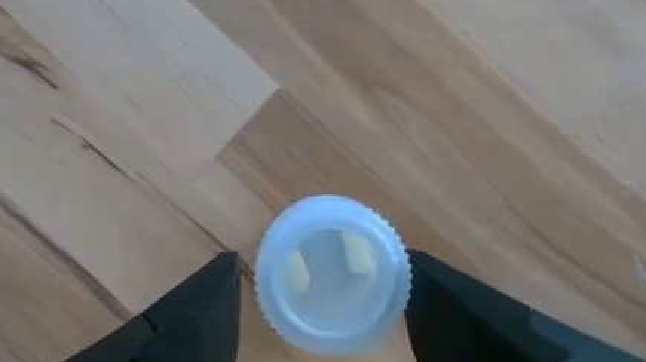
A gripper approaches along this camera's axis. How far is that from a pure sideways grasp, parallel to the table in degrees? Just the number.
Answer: 86
